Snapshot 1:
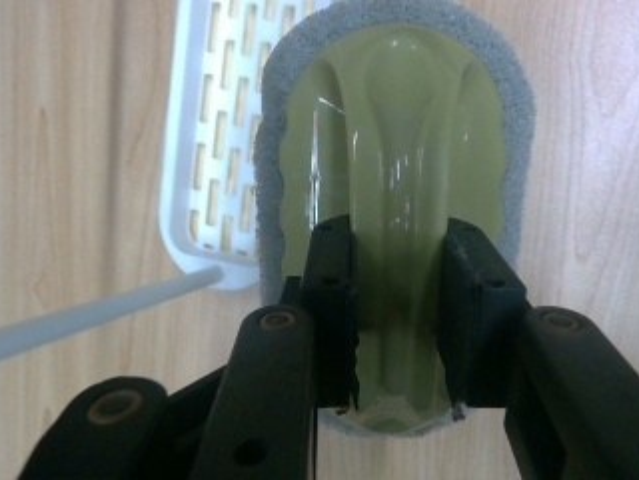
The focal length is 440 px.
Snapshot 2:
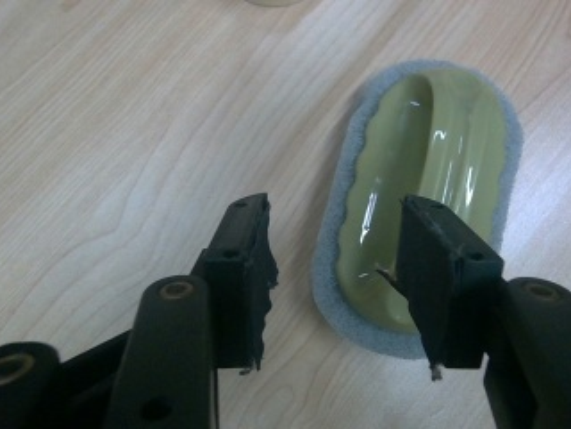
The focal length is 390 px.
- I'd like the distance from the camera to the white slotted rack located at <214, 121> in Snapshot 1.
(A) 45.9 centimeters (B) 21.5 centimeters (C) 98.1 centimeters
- B
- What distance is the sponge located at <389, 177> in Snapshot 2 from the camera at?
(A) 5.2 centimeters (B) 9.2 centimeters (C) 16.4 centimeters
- C
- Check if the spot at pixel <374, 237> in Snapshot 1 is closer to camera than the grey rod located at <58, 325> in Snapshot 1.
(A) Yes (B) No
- A
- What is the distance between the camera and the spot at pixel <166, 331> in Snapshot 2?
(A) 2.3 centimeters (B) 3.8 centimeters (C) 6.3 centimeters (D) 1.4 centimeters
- C
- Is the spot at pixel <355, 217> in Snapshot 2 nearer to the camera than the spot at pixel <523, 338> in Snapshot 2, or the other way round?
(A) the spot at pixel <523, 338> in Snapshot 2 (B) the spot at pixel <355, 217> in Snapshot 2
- A
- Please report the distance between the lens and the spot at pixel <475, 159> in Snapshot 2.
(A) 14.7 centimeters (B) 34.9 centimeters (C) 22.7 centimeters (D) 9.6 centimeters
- A
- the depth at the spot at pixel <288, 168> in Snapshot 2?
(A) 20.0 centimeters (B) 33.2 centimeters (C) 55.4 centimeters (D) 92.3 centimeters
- A
